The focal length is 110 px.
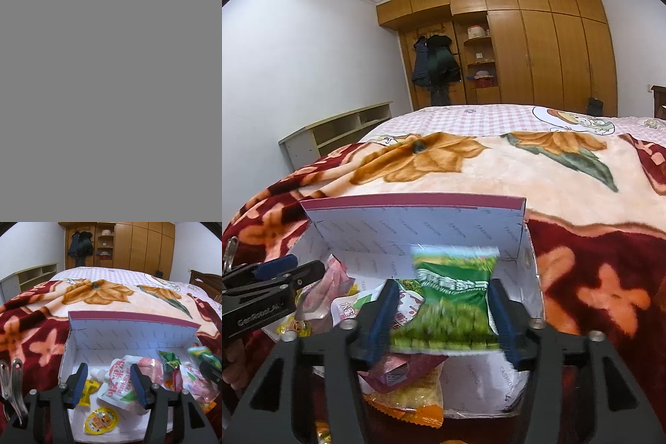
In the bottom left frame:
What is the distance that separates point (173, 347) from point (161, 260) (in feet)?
9.576

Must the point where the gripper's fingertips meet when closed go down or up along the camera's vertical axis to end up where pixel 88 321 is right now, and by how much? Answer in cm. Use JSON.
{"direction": "up", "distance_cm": 6.0}

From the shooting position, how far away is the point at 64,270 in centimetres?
256.2

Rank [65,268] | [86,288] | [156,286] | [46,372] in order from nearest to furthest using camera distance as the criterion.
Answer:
[46,372] → [86,288] → [156,286] → [65,268]

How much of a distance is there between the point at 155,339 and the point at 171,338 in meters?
0.042

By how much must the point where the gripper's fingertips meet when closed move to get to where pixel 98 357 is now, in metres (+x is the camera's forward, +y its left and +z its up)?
(0.067, 0.020, -0.006)

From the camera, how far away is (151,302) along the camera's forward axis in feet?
1.391

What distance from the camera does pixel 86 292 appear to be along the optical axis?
44.4 cm

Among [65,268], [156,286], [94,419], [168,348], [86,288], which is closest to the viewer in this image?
[94,419]

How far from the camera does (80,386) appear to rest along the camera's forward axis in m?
0.080

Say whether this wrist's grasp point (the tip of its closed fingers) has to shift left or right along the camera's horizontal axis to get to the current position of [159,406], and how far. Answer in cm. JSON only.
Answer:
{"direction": "right", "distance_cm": 3.6}

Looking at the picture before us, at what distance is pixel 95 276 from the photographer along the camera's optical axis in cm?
67.0

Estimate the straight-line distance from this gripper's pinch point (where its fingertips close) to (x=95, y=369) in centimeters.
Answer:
5.0

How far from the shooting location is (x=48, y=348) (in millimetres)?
198

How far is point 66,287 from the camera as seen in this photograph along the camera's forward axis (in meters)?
0.433

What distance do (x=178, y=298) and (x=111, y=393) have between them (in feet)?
2.246

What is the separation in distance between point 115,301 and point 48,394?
0.379 metres

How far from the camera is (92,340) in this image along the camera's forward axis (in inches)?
7.53

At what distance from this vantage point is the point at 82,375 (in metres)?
0.092

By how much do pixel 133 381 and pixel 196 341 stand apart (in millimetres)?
208

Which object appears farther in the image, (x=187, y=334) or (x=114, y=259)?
(x=114, y=259)

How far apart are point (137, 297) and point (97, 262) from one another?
2.811 meters

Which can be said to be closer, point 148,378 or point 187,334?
point 148,378

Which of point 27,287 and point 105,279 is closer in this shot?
point 105,279

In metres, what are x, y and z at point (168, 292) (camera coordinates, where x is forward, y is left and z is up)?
(0.548, -0.359, 0.254)

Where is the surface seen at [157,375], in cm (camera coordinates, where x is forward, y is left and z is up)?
(10.5, -5.4, -4.8)

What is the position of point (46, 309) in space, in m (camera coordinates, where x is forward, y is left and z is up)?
(0.272, 0.196, 0.074)
